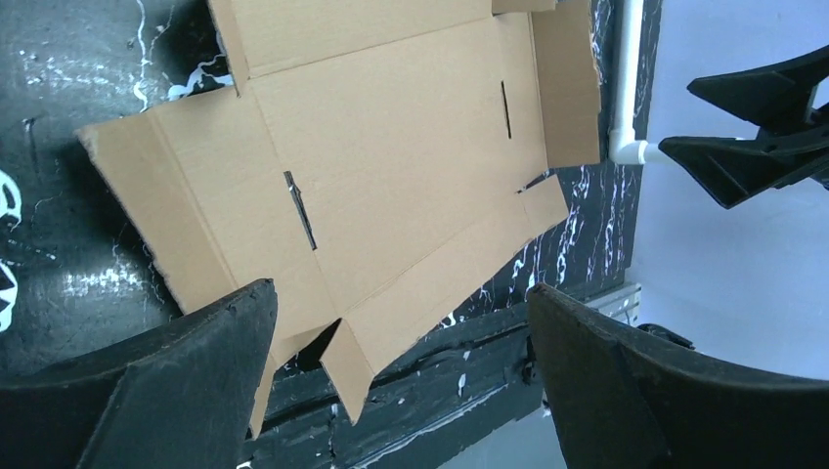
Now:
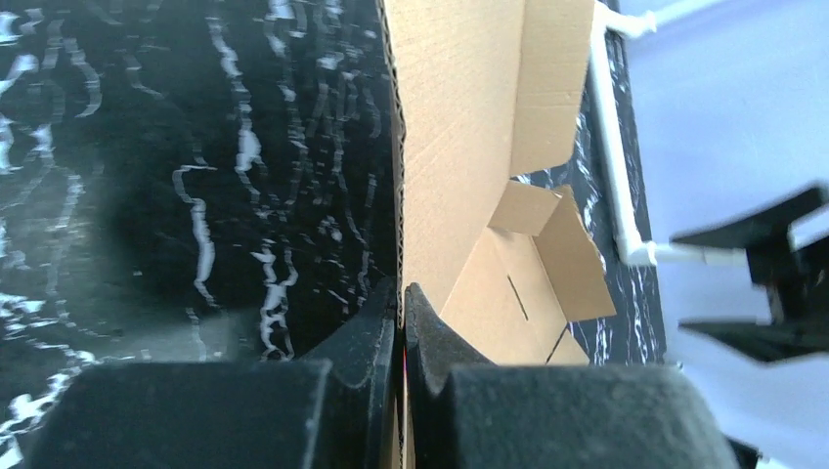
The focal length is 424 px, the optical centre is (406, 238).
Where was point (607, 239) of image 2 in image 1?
[602, 130]
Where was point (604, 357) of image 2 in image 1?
[570, 242]
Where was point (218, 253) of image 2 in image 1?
out of view
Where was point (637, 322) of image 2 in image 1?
[609, 226]
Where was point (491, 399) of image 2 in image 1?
on the gripper
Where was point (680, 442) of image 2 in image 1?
on the gripper
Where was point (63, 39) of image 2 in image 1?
out of view
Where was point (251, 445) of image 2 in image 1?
on the gripper
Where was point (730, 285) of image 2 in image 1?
[708, 210]
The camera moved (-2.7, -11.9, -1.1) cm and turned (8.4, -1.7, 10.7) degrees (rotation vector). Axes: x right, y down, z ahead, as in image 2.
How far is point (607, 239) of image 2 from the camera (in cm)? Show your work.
Match in image 1: (602, 130)
Lens distortion: small
With the camera's turn undone = (602, 130) rotated by (-8.4, 1.7, -10.7) degrees = (593, 158)
Parallax in y = 158 - 239 = -81 px
Pixels from centre = 158 - 238 = -80 px
Depth = (focal length × move down - pixels from centre × move ahead) / parallax = (424 × (-11.9) - (-80) × (-1.1)) / (-81) = (-5045.6 - 88) / (-81) = -5133.6 / (-81) = 63.4 cm
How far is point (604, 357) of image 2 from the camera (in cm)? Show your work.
Match in image 1: (570, 242)
Lens distortion: small
With the camera's turn undone = (570, 242) rotated by (-8.4, 1.7, -10.7) degrees = (589, 272)
Parallax in y = 272 - 357 = -85 px
Pixels from centre = 272 - 238 = 34 px
Depth = (focal length × move down - pixels from centre × move ahead) / parallax = (424 × (-11.9) - 34 × (-1.1)) / (-85) = (-5045.6 - (-37.4)) / (-85) = -5008.2 / (-85) = 58.9 cm
